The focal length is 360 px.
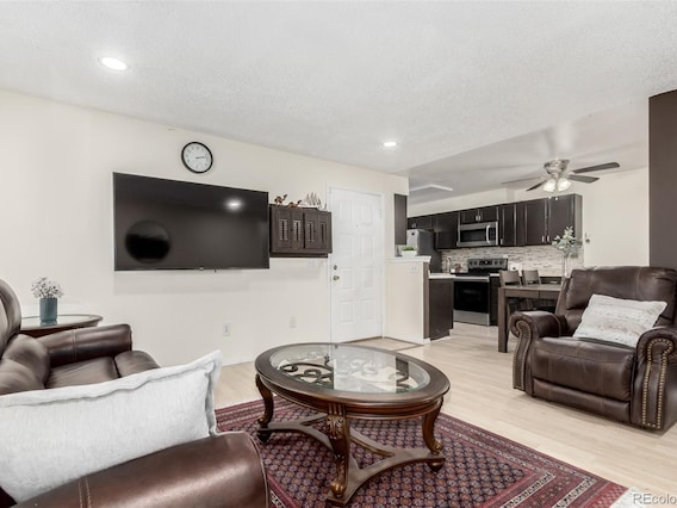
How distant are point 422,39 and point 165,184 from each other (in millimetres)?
2409

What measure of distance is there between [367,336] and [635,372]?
122 inches

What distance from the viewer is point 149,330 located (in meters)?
3.25

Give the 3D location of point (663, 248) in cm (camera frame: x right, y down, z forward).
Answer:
(264, -4, 302)

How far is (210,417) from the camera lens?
0.88m

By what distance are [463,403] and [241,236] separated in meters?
2.51

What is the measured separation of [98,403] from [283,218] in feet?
11.0

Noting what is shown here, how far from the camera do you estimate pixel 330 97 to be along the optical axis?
2872mm

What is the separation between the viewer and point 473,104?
10.0 feet

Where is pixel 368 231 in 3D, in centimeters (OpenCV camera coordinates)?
(42, -31, 505)

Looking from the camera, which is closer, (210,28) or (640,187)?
(210,28)

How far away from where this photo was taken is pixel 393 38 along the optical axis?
216 cm

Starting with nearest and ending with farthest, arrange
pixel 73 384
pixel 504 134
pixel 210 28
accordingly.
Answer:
pixel 73 384 < pixel 210 28 < pixel 504 134

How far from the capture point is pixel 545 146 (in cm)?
430

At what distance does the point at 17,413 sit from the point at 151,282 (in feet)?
9.38

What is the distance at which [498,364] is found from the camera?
3.81m

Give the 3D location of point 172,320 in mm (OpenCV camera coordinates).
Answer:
(-1588, 630, 3384)

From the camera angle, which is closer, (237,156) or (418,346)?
(237,156)

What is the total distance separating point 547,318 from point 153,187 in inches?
137

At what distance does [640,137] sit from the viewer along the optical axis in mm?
4039

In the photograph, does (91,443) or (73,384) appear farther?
(73,384)

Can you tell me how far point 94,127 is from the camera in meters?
3.03

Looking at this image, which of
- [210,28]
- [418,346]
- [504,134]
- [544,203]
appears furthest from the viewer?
[544,203]
